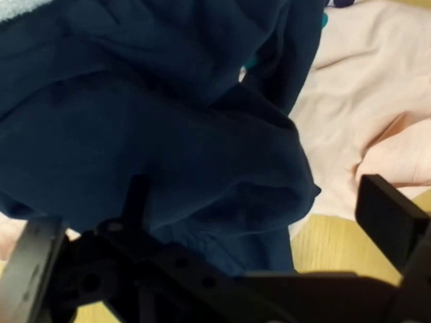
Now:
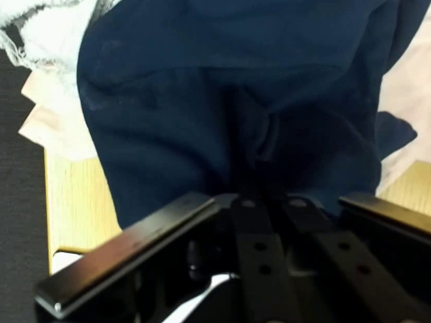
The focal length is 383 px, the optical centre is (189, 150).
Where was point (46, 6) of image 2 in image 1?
out of view
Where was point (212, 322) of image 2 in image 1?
on the gripper
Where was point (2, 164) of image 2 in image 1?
out of view
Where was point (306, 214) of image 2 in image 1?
on the gripper
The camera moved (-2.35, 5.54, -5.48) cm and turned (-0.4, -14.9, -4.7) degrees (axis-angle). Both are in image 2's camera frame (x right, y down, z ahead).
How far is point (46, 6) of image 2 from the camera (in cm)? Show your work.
In image 1: out of view, so can't triangulate
Depth: about 28.0 cm
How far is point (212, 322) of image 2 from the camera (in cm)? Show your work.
In image 1: it moves with the camera, so can't triangulate
Depth: about 8.1 cm
